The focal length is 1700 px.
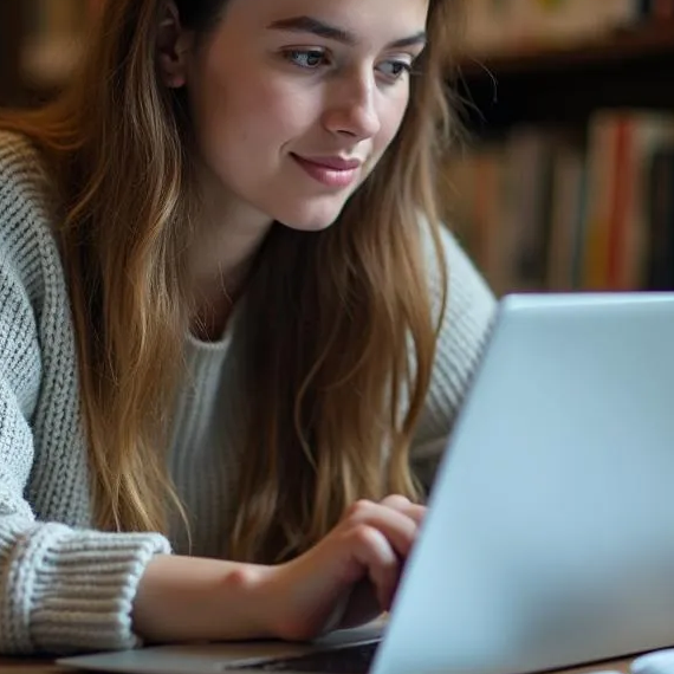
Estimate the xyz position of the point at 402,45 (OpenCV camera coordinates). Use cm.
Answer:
(5, -23, 135)

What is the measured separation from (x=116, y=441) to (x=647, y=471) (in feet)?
1.80

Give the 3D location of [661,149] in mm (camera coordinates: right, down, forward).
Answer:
(428, -247, 2223)

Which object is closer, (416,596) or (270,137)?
(416,596)

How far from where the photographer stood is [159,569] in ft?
3.49

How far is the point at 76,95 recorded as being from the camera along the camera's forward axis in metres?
1.48

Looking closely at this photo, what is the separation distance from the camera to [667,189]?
87.1 inches

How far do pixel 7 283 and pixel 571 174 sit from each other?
122 cm

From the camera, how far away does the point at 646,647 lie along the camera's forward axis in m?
1.03

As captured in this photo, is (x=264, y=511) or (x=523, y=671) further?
(x=264, y=511)

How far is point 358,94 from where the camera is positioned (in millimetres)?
1331

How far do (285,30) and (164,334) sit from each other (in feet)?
0.86

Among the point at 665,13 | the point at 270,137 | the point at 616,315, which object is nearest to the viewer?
the point at 616,315

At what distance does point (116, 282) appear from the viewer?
1357 millimetres

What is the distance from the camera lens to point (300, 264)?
1.57 metres

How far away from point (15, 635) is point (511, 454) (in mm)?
374

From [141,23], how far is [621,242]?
3.44 feet

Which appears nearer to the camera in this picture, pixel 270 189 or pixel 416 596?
pixel 416 596

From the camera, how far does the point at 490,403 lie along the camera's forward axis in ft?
2.71

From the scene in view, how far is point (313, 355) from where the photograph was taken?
1535 mm

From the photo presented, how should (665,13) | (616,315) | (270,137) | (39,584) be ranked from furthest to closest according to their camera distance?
(665,13), (270,137), (39,584), (616,315)

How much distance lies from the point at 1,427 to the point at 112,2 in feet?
1.32

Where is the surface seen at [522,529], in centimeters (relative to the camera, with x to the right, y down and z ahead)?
(10, 10, 89)
